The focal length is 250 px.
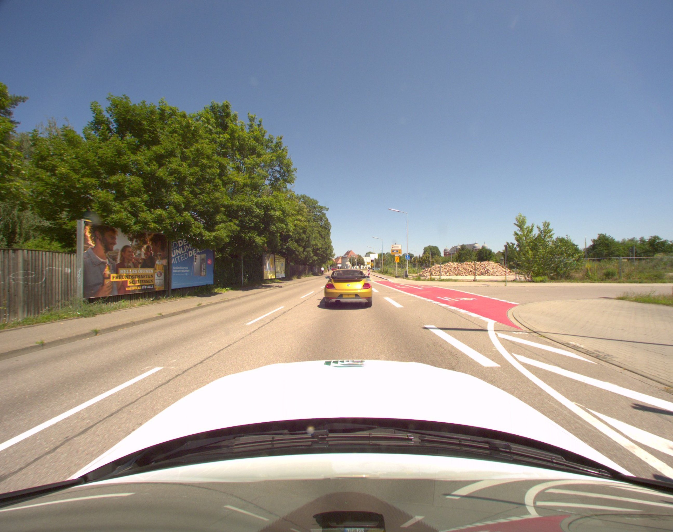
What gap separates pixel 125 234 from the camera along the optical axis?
377 inches

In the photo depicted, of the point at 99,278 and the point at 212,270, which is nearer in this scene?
the point at 99,278

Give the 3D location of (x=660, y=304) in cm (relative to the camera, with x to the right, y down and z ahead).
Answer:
(1241, 151, 978)

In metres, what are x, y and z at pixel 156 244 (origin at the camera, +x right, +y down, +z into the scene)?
(-8.34, -0.90, 11.37)

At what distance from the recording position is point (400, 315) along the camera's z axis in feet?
26.5

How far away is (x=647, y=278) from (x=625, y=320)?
2134cm

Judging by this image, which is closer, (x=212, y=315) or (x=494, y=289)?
(x=212, y=315)

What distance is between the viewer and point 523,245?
23811mm

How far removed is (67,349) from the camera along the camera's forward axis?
17.6ft

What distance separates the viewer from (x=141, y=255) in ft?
34.7

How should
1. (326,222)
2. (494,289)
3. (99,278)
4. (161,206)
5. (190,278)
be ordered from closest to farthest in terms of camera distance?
1. (99,278)
2. (161,206)
3. (190,278)
4. (494,289)
5. (326,222)

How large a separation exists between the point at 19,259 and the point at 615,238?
108183 mm

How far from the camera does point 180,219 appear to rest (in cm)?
1100

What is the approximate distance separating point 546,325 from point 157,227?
13647 mm

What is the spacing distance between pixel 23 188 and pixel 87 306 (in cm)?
376

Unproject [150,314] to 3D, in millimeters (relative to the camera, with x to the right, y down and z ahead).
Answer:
(-6698, 1717, 8840)

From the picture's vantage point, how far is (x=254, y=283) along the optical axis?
2101cm

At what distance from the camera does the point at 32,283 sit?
7155 millimetres

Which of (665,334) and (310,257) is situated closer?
(665,334)

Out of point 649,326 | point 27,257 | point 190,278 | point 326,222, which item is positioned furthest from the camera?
point 326,222

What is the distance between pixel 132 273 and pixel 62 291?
7.74 feet

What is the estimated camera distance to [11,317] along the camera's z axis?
21.5ft

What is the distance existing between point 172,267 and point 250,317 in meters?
6.76
